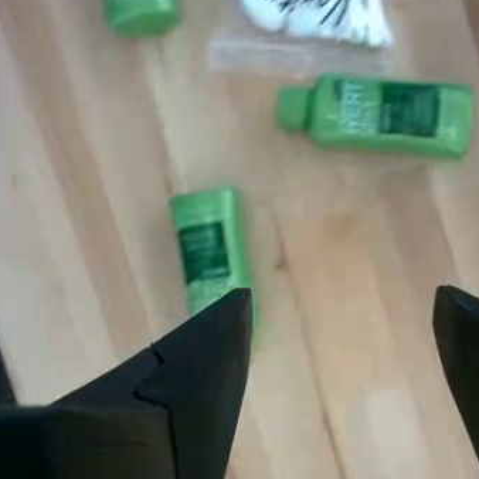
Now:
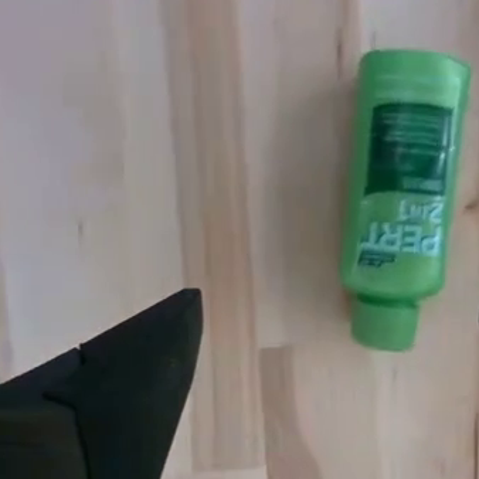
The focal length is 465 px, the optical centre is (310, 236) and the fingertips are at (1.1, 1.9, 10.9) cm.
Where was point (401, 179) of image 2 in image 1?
[202, 271]
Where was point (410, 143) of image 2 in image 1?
[201, 249]
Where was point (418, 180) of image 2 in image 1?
[212, 269]
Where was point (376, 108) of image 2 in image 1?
[179, 232]
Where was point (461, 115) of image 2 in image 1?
[236, 218]
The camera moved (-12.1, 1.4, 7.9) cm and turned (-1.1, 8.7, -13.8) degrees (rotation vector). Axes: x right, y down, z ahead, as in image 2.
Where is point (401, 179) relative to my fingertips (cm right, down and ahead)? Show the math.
Match in image 1: (202, 271)
Lens distortion: small
Corrected for the turn = (202, 271) rotated by (1.1, -8.7, 13.8) degrees = (121, 227)
Parallax in x = 121 - 401 = -280 px
Pixels from centre = 121 - 310 = -189 px
Depth = (focal length * move right - pixels from centre * move ahead) / parallax = (465 * (-12.1) - (-189) * 7.9) / (-280) = (-5626.5 - (-1493.1)) / (-280) = -4133.4 / (-280) = 14.8 cm
Right of the camera = (x - centre x) * depth / focal length = (401 - 310) * 14.8 / 465 = 2.9 cm
Down from the camera = (y - centre y) * depth / focal length = (179 - 236) * 14.8 / 465 = -1.8 cm
Offset = (right, down, depth) - fingertips = (2.9, -1.8, 14.8) - (1.1, 1.9, 10.9) = (1.8, -3.7, 3.9) cm
Between the fingers? no
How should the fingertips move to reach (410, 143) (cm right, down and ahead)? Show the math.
Match in image 1: (201, 249)
Lens distortion: small
Corrected for the turn = (201, 249) rotated by (1.1, -8.7, 13.8) degrees = (125, 204)
Parallax in x = 125 - 410 = -285 px
Pixels from centre = 125 - 310 = -185 px
Depth = (focal length * move right - pixels from centre * move ahead) / parallax = (465 * (-12.1) - (-185) * 7.9) / (-285) = (-5626.5 - (-1461.5)) / (-285) = -4165 / (-285) = 14.6 cm
Right of the camera = (x - centre x) * depth / focal length = (410 - 310) * 14.6 / 465 = 3.1 cm
Down from the camera = (y - centre y) * depth / focal length = (143 - 236) * 14.6 / 465 = -2.9 cm
Offset = (right, down, depth) - fingertips = (3.1, -2.9, 14.6) - (1.1, 1.9, 10.9) = (2.0, -4.8, 3.7) cm
Between the fingers? no
